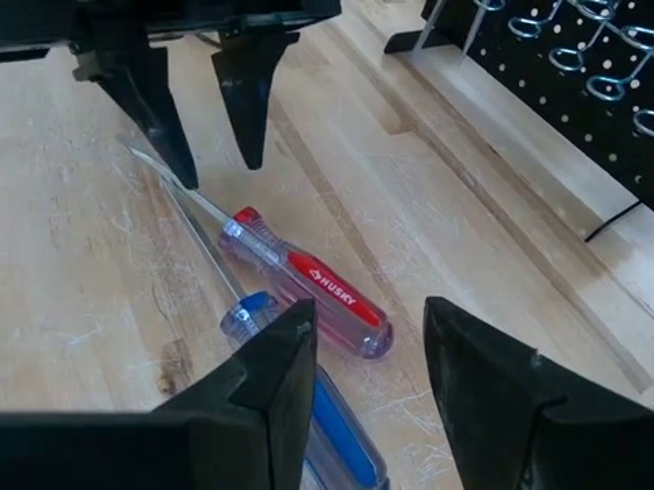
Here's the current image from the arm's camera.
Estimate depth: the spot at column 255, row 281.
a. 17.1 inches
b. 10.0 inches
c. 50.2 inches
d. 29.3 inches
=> b
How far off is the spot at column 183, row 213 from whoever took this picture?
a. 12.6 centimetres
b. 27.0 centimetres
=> b
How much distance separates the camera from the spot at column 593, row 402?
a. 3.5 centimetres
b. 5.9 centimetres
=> b
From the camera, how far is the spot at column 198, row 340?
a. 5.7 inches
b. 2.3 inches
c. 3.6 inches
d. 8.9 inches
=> d
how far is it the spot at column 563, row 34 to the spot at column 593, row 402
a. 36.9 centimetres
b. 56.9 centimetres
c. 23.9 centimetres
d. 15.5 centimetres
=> a
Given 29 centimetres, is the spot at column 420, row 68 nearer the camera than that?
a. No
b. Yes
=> a
